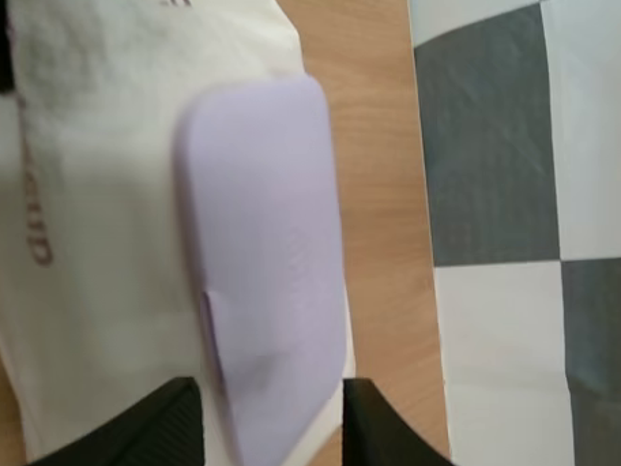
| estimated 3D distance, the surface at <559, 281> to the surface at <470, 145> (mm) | 104 |
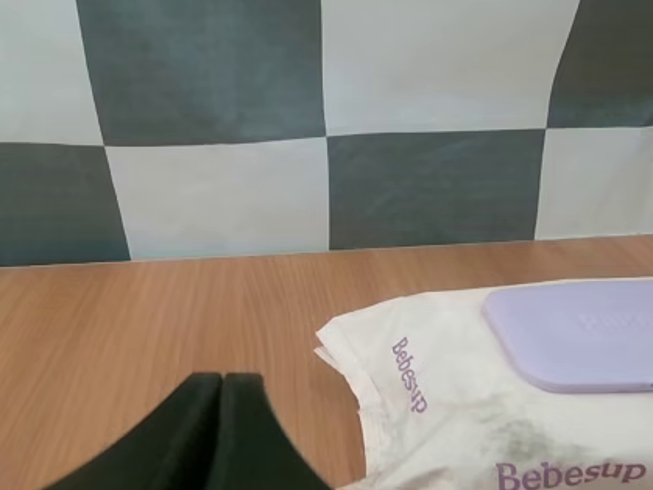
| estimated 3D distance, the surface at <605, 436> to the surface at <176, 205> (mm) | 321 |
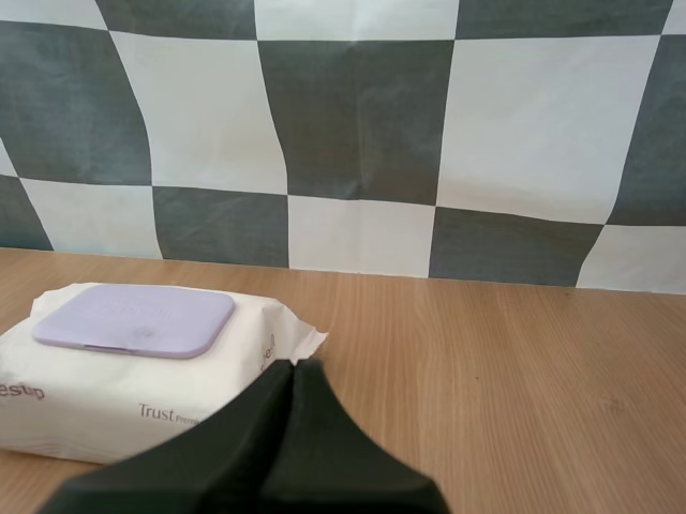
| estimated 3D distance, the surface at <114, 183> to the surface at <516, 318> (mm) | 450 |
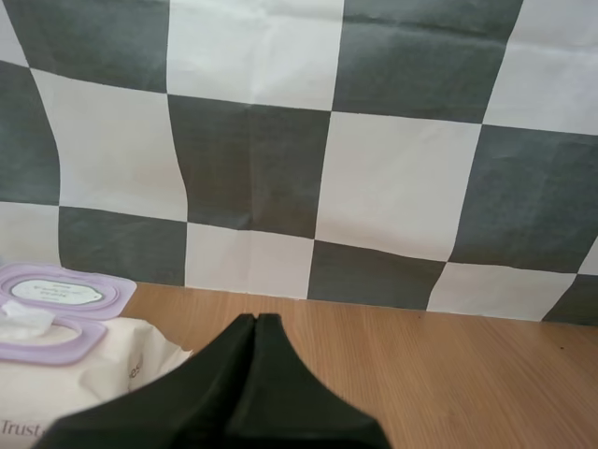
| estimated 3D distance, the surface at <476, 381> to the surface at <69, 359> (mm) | 362 |
